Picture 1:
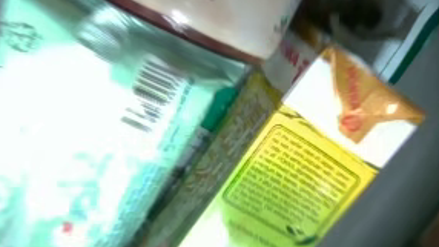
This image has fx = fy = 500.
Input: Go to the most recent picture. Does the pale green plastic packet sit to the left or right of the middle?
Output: Left
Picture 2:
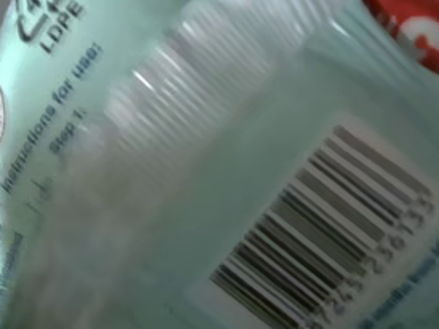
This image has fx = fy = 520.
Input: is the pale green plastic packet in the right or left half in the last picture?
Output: Right
